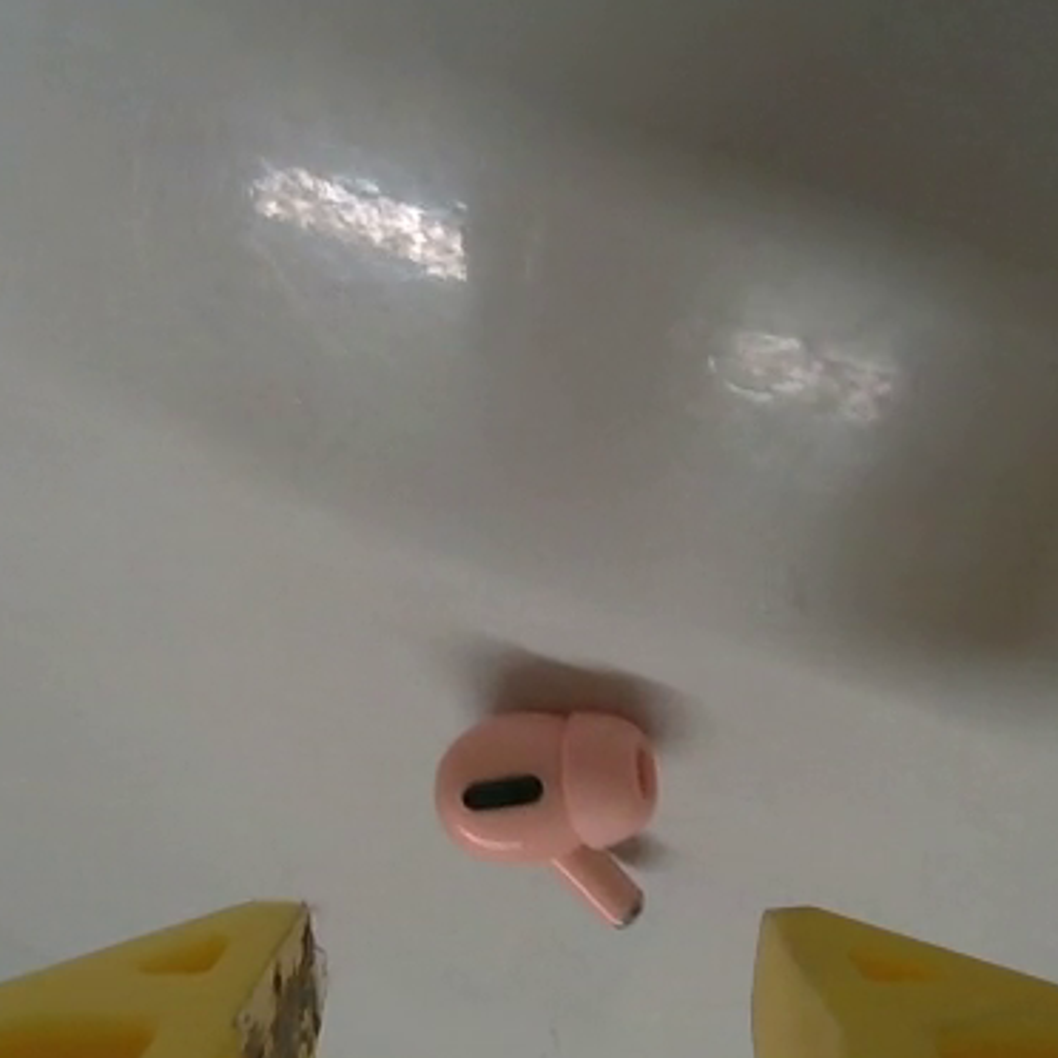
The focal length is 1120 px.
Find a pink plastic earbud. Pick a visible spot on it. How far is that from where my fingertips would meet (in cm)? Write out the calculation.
Where the fingertips would meet: pixel (536, 954), depth ≈ 9.4 cm
Pink plastic earbud: pixel (536, 789), depth ≈ 10.9 cm
Ahead = object depth − fingertip depth = 10.9 − 9.4 = 1.5 cm
Right of the fingertips ≈ 0.0 cm
Down from the fingertips ≈ -1.1 cm
Straight-line distance = √(ahead² + right² + down²) = √(1.5² + 0.0² + (-1.1)²) = 1.9 cm
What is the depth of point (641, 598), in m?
0.105
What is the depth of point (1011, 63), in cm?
6.8
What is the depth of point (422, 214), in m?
0.086
